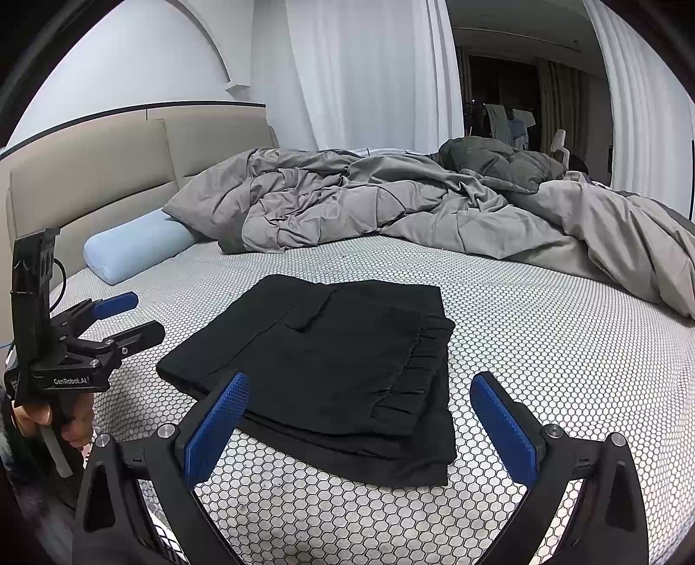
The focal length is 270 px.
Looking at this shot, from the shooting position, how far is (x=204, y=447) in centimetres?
6.7

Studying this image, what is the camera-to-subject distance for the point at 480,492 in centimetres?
15.8

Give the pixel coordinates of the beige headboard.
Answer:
(109, 174)

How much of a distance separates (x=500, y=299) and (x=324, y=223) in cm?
51.8

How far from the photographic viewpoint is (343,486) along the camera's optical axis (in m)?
0.180

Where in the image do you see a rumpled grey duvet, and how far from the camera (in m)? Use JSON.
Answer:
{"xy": [435, 204], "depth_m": 0.729}

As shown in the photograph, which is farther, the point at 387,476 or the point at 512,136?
the point at 512,136

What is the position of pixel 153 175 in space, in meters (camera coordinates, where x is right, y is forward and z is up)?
(-1.107, 1.027, 0.660)

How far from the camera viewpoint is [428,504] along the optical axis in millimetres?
158

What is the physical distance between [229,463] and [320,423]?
0.105 metres

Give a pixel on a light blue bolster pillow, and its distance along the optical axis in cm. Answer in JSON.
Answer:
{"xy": [135, 252], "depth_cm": 67.9}

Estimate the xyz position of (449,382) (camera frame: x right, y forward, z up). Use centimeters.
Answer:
(10.2, 27.2, -9.4)

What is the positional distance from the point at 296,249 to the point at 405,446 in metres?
0.625

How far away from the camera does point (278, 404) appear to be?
0.228m

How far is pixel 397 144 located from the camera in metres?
1.591

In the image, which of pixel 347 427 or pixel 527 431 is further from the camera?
pixel 347 427

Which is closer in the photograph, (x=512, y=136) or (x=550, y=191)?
(x=550, y=191)

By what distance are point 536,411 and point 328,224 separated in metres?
0.677

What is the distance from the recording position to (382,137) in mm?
1607

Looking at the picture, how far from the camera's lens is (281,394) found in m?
0.238
